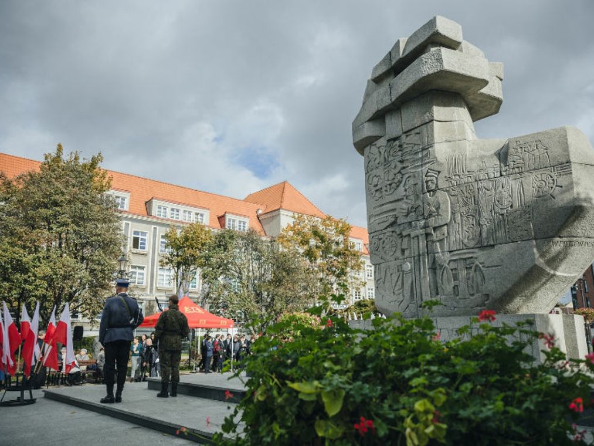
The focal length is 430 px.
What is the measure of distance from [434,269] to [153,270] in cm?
3504

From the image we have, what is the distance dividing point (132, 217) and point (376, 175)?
1327 inches

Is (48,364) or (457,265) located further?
(48,364)

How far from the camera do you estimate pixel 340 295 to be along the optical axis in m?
2.73

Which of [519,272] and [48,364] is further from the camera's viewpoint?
[48,364]

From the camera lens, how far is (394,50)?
7.59m

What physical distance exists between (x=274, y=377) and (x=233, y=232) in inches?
1131

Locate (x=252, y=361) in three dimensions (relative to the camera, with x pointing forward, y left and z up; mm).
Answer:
(2476, 253, -790)

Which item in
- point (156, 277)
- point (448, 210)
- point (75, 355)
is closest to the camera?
point (448, 210)

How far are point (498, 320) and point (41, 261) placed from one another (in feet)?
65.1

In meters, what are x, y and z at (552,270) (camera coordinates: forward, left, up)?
(5.42, -3.25, -0.61)

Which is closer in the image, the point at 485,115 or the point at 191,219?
the point at 485,115

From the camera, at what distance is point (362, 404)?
6.62 ft

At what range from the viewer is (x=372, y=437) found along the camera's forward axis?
1.97 meters

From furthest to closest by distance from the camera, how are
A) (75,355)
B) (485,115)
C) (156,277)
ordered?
(156,277) → (75,355) → (485,115)

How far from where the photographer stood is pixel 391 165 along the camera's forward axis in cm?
744

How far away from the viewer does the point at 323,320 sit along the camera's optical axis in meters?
2.75

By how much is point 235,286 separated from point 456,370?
28449mm

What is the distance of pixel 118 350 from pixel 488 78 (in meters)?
7.36

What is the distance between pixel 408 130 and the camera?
285 inches

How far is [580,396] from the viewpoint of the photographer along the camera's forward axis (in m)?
1.82

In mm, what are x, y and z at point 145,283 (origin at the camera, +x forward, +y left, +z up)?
(37657, 12982, -5218)

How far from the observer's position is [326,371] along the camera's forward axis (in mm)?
2139
